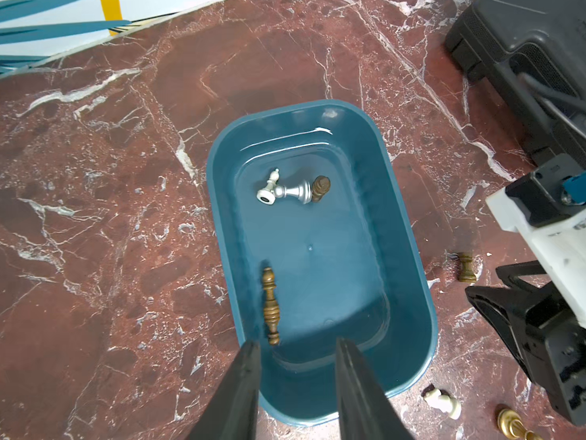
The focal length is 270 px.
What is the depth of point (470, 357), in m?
0.29
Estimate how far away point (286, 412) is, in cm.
20.6
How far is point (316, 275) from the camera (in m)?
0.29
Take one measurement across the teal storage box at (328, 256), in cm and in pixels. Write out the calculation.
Physical size ≈ 16.7 cm
Edges: (227, 286), (413, 232)
Apparent size = √((413 − 227)² + (286 − 232)²) = 194 px
